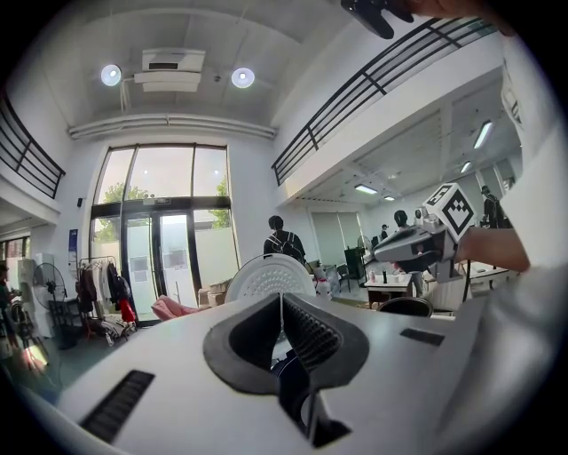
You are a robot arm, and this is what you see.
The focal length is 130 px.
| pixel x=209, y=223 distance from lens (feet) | 10 |
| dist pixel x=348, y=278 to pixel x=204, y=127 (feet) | 20 |
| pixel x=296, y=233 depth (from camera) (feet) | 12 |
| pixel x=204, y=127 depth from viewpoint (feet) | 9 |
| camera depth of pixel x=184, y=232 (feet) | 8 |
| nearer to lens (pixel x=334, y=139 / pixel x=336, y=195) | pixel x=334, y=139 |
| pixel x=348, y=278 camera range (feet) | 12 |
